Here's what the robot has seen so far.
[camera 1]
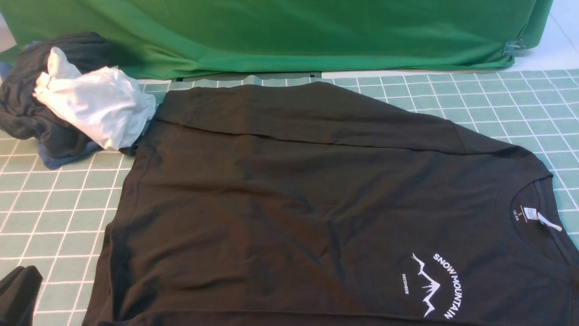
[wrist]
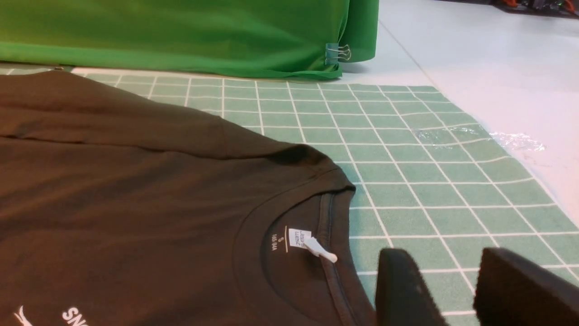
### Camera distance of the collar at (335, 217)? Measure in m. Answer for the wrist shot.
Approx. 0.371 meters.

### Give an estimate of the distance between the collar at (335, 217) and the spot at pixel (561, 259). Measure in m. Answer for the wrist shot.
Approx. 0.204 meters.

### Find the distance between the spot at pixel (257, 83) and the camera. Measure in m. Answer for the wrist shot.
Approx. 0.626 meters.

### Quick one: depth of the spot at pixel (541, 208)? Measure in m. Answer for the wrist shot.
Approx. 0.430 meters.

